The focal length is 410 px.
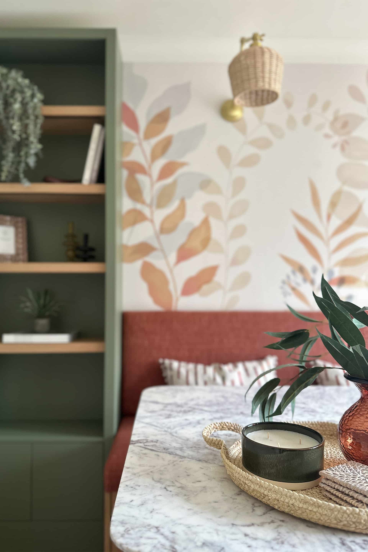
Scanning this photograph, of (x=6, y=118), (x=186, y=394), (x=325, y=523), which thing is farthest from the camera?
(x=6, y=118)

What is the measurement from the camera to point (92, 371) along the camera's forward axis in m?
2.23

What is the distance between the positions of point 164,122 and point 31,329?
1355 millimetres

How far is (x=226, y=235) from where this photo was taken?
7.50 ft

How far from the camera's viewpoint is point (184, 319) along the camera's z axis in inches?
85.4

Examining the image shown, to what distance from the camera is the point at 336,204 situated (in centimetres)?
232

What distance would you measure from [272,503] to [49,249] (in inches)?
73.1

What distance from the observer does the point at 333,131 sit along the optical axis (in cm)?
233

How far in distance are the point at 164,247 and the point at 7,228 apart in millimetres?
809

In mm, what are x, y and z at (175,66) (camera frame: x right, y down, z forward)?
(-50, -1176, 2307)

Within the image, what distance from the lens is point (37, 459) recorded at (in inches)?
72.0

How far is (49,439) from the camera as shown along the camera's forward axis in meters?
1.84

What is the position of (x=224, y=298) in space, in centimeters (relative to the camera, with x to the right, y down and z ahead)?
(23, 12, 228)

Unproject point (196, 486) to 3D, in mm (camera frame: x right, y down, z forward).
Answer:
(24, 406, 790)

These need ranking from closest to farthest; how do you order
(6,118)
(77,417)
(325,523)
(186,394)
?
(325,523), (186,394), (6,118), (77,417)

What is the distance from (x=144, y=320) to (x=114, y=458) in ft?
2.39

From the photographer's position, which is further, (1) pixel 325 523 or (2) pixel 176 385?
(2) pixel 176 385

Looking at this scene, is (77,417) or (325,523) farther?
(77,417)

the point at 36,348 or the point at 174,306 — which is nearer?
the point at 36,348

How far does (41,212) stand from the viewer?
7.38ft

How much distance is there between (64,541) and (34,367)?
84cm

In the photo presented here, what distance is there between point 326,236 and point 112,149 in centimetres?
126

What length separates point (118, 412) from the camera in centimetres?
205
